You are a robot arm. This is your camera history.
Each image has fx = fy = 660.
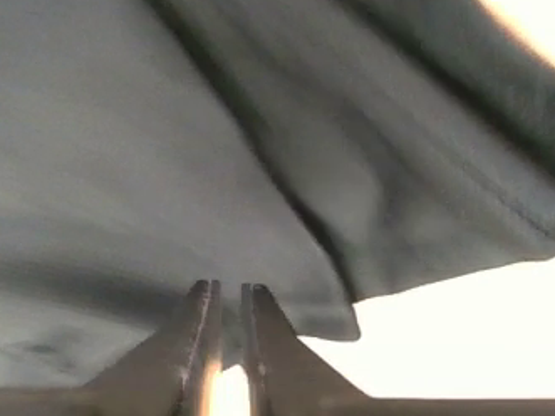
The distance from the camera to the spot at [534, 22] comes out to 0.13 m.
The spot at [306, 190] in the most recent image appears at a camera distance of 0.17 m.
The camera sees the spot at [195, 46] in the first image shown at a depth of 0.14 m.
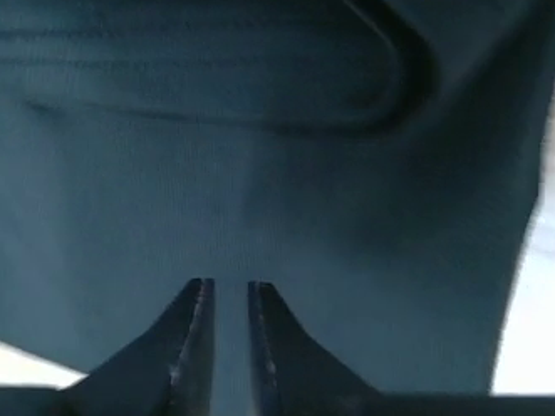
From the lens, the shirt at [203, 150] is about 0.17 m away.
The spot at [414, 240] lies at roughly 0.16 m from the camera.
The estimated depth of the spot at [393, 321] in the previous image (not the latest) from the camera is 0.20 m.
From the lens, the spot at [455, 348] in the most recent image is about 0.17 m away.
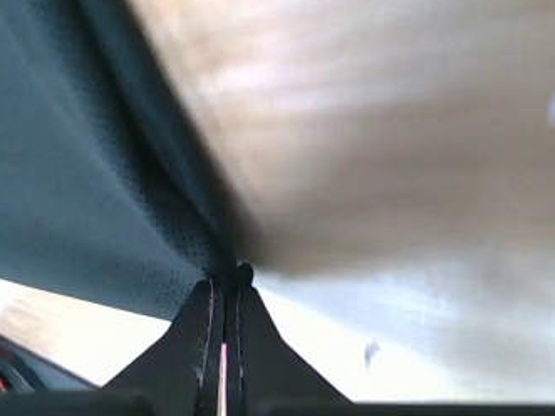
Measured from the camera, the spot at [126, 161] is 0.14 m away.
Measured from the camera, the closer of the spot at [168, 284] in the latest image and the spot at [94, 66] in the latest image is the spot at [94, 66] in the latest image.
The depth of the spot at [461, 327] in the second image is 0.17 m.
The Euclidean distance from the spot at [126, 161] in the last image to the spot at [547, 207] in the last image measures 0.08 m.
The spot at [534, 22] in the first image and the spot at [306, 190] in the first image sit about 0.07 m from each other.
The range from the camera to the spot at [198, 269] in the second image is 0.19 m.
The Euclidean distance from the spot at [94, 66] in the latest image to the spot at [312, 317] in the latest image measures 0.07 m.
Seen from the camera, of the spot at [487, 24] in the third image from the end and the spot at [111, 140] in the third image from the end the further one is the spot at [111, 140] in the third image from the end.
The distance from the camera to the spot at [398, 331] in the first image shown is 0.20 m.
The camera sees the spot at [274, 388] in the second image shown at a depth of 0.09 m.
